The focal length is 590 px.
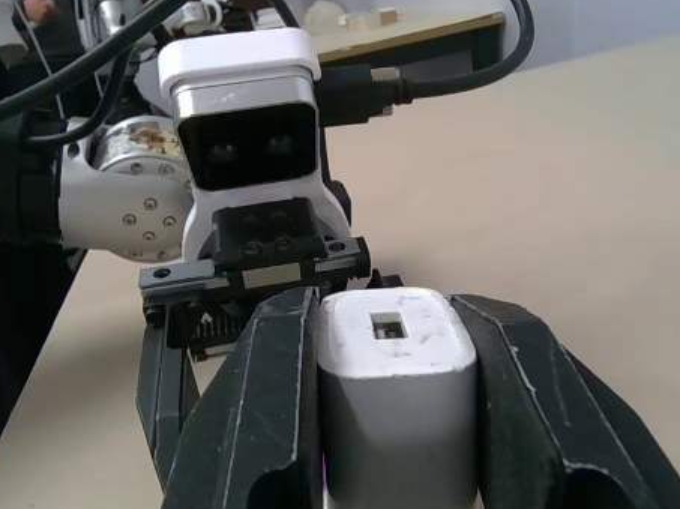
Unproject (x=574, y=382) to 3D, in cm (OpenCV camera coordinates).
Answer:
(2.7, 1.5, 6.8)

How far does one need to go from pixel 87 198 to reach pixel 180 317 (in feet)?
0.319

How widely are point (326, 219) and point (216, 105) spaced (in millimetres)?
62

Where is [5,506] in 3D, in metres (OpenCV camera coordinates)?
(-0.125, 0.094, 0.220)

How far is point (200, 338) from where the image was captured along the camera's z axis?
0.201 metres

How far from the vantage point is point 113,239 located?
0.271 meters

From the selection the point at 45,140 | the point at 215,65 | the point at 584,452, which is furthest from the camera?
the point at 45,140

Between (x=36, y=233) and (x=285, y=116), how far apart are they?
0.486ft

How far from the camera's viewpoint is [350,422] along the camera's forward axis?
0.255 ft

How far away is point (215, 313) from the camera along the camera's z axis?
203 mm

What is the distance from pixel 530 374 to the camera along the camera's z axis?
68 mm

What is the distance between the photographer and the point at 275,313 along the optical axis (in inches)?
3.21

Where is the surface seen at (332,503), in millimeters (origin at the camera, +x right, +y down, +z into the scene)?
(-1, 35, 83)

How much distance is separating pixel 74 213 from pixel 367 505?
221 millimetres

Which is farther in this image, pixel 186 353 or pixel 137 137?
pixel 137 137

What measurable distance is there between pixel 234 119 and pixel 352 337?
109 mm

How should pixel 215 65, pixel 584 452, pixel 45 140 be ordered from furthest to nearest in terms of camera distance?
pixel 45 140 > pixel 215 65 > pixel 584 452

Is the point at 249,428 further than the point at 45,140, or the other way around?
the point at 45,140

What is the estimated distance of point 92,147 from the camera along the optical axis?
0.875ft

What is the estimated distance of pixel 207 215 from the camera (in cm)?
20.9

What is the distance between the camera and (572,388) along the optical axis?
6.7cm

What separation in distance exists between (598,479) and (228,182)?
15.8cm

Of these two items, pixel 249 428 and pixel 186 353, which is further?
pixel 186 353
